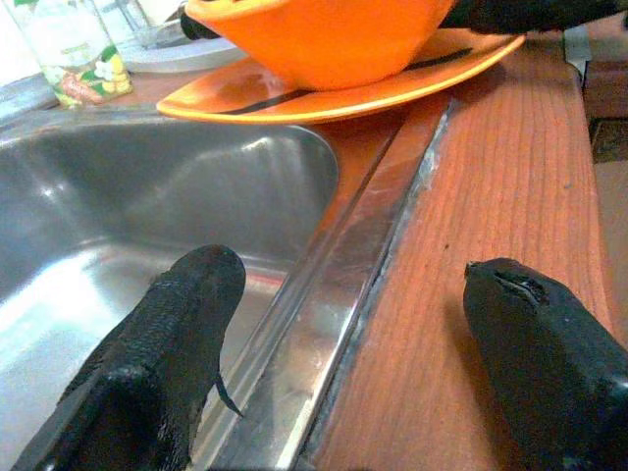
the spot at (574, 384) z-depth: 2.4 in
further back: the spot at (205, 293) or the spot at (101, 283): the spot at (101, 283)
closer to viewer the spot at (532, 153) vs the spot at (231, 17): the spot at (532, 153)
the spot at (78, 305) camera range: 15.1 in
the spot at (477, 420) observed depth: 3.4 in
distance between the spot at (231, 17) and the spot at (205, 293): 6.7 in
